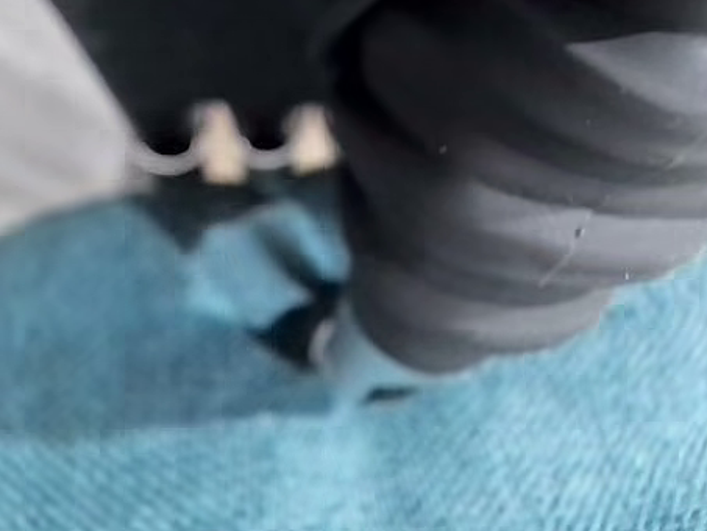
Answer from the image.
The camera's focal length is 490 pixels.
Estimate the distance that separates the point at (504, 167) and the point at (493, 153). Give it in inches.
Around 0.1 in.
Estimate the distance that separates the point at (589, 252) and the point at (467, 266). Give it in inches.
Around 0.7 in.
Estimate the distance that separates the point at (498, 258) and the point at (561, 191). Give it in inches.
Around 0.5 in.
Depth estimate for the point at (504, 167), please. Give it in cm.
Around 7.1 cm.
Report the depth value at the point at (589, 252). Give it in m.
Around 0.074 m.
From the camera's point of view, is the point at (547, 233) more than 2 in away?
Yes.
